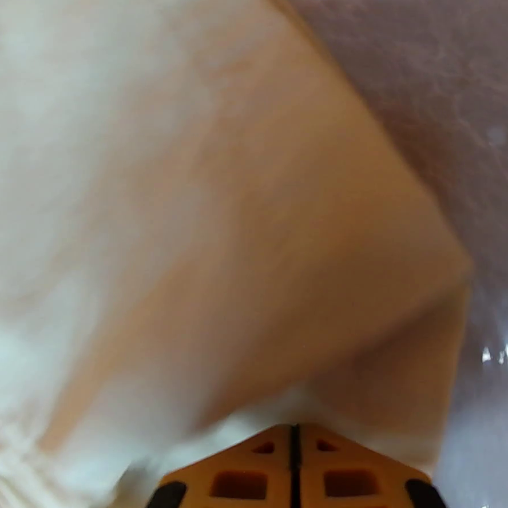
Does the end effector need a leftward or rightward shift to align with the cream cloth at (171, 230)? Left.
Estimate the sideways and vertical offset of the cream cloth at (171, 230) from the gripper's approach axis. 1.2in to the left; 1.7in up.
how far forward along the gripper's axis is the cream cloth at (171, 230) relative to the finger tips 1.0in.
